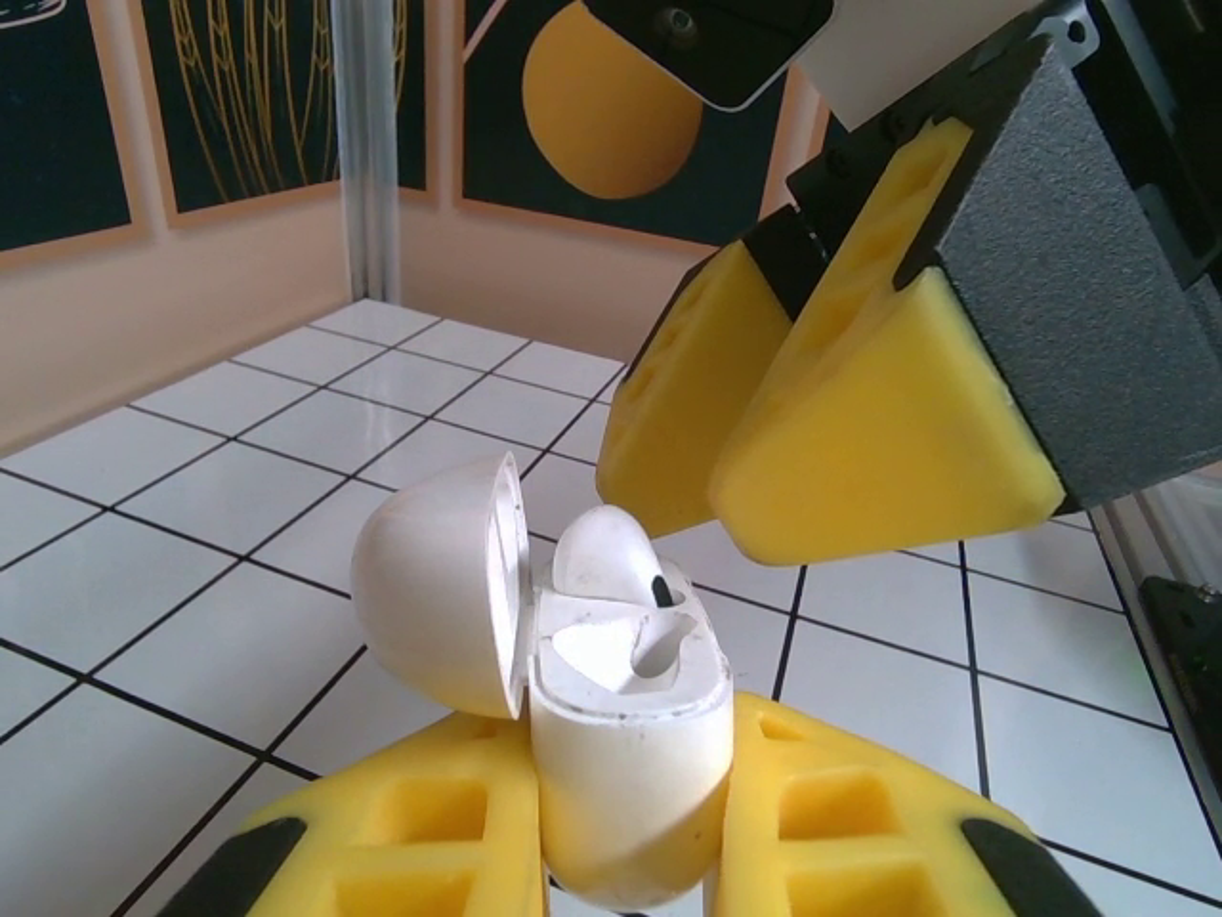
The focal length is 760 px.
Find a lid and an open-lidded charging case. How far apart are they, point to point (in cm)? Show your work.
Lid: pixel (443, 600), depth ~ 7.6 cm
Open-lidded charging case: pixel (608, 644), depth ~ 8.1 cm
Difference across the image ~ 1.7 cm
Depth difference = 8.1 - 7.6 = 0.5 cm
Straight-line distance = sqrt(difference across the image**2 + depth difference**2) = sqrt(1.7**2 + 0.5**2) = 1.8 cm
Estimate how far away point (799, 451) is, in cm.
9.4
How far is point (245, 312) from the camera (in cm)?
70.6
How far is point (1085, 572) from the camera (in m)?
0.51
